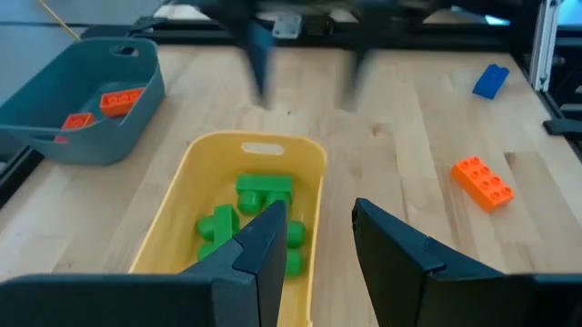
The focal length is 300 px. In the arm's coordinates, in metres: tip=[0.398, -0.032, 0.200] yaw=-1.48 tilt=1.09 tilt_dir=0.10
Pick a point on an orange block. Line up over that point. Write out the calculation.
Orange block: at (482, 183)
Spot straight below the gripper: below the image
Error right in the image ≈ 0.206 m
Error up in the image ≈ 0.156 m
Image right, in the arm's axes = (cos(yaw), sin(yaw)) = (cos(-1.48), sin(-1.48)) = (0.091, -0.996)
Image up, in the arm's axes = (-sin(yaw), cos(yaw)) = (0.996, 0.091)
Move = error right × image right + error up × image up = 0.206 × (0.091, -0.996) + 0.156 × (0.996, 0.091) = (0.174, -0.191) m
Goal = tip + move = (0.398, -0.032) + (0.174, -0.191) = (0.572, -0.223) m
Length of the move = √(0.174² + (-0.191)²) = 0.258 m
Already lined up (within 0.02 m)? 0.258 ≥ 0.02, so no
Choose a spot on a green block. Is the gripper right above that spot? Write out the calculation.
Green block: at (296, 227)
Spot straight below the gripper: below the image
Error right in the image ≈ -0.011 m
Error up in the image ≈ 0.096 m
Image right, in the arm's axes = (cos(yaw), sin(yaw)) = (cos(-1.48), sin(-1.48)) = (0.091, -0.996)
Image up, in the arm's axes = (-sin(yaw), cos(yaw)) = (0.996, 0.091)
Move = error right × image right + error up × image up = -0.011 × (0.091, -0.996) + 0.096 × (0.996, 0.091) = (0.095, 0.020) m
Goal = tip + move = (0.398, -0.032) + (0.095, 0.020) = (0.493, -0.012) m
Length of the move = √(0.095² + 0.020²) = 0.097 m
Lined up (within 0.02 m)? 0.097 ≥ 0.02, so no
